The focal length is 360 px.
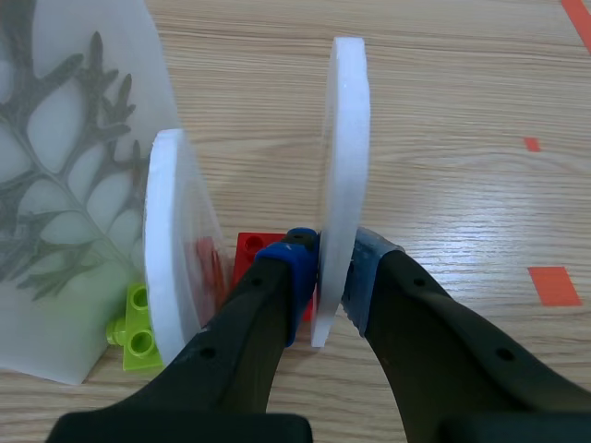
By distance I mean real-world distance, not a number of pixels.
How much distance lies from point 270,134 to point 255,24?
0.098m

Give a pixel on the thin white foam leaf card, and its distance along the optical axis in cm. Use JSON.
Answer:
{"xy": [339, 174], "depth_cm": 9.2}

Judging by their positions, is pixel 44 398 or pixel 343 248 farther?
pixel 44 398

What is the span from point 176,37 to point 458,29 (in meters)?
0.198

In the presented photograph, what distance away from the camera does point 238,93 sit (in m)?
0.214

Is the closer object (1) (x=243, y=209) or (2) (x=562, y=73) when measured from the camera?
(1) (x=243, y=209)

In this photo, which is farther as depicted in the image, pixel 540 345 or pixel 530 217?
pixel 530 217

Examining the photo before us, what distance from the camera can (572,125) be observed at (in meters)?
0.225

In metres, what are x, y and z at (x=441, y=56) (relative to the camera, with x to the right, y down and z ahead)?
(0.097, -0.118, 0.246)

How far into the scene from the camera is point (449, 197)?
0.191 m

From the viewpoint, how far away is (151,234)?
7.7 centimetres

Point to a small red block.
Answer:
(247, 257)

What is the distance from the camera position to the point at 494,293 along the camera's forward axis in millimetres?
168

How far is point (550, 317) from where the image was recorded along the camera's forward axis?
0.540 feet

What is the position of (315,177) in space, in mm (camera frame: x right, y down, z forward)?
(9, -27, 190)

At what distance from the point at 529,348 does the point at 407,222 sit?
0.076 m

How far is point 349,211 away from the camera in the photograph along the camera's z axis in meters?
0.099

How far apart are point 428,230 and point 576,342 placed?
0.080 meters

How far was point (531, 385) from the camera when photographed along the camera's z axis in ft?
0.231
